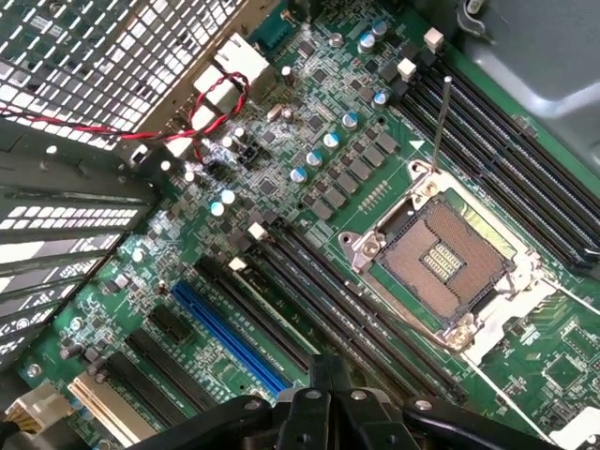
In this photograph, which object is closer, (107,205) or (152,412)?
(107,205)

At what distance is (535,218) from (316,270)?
12.5cm

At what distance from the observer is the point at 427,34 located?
0.613 feet

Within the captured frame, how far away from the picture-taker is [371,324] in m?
0.213

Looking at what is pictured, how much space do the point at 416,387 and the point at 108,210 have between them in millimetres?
191

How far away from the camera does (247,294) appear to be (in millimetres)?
214

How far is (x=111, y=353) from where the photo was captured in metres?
0.226

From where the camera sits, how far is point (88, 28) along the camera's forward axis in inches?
4.73

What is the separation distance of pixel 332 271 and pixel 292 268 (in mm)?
24

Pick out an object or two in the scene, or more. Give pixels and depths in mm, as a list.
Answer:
- processor socket (442, 258): 208 mm

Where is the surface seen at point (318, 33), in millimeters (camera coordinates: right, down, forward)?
(11, -112, 210)

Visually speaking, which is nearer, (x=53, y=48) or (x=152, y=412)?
(x=53, y=48)

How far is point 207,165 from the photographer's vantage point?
0.196 metres

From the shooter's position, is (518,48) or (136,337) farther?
(136,337)

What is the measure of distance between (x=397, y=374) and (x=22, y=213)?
0.644 ft

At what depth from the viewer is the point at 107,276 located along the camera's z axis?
8.84 inches

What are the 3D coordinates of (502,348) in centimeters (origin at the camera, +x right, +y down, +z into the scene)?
(11.6, 6.8, 20.8)

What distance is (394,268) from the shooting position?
0.209m
